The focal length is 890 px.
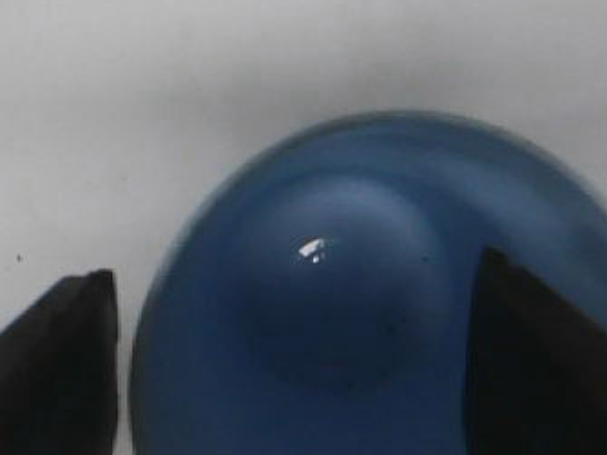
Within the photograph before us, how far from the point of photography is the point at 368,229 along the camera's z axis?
0.643ft

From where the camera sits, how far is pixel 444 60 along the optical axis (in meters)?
0.204

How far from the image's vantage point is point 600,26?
0.677 feet

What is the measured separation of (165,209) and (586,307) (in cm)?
9.8

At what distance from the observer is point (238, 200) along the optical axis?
19.9 centimetres

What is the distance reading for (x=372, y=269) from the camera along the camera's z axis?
0.646 feet

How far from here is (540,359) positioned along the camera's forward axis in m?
0.100

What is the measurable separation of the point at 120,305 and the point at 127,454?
33 mm

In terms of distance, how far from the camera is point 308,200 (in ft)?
0.644

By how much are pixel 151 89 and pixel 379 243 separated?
62mm

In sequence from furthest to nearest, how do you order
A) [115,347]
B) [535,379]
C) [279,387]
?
[279,387]
[115,347]
[535,379]

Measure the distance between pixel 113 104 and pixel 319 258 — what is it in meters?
0.058

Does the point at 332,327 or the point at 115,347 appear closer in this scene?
the point at 115,347

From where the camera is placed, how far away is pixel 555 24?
0.674 feet

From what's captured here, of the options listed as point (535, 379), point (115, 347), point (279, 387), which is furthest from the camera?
point (279, 387)

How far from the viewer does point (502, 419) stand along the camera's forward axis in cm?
11.1

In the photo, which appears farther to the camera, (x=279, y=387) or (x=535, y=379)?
(x=279, y=387)

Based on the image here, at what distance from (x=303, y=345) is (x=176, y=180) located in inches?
1.81

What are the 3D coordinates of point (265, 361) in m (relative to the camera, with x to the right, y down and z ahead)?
(-0.008, 0.028, 0.195)

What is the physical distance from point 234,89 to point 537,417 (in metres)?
0.119

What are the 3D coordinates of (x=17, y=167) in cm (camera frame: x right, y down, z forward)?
(-6.4, -1.3, 19.7)

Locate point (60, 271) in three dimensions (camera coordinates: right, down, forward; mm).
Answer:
(-54, 9, 200)

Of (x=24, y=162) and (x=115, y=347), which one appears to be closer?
(x=115, y=347)
